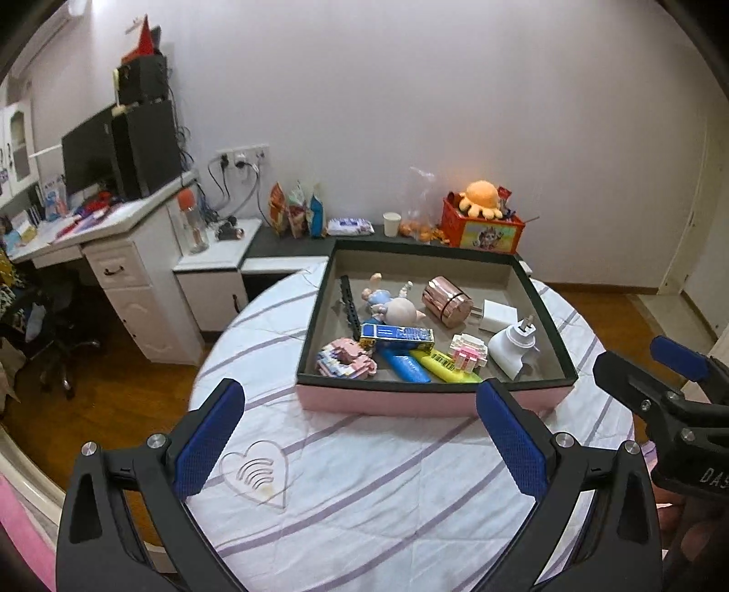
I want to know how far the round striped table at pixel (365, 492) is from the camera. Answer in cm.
19.8
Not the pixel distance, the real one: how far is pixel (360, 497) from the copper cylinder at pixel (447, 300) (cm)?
23.5
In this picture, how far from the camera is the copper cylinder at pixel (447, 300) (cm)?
32.5
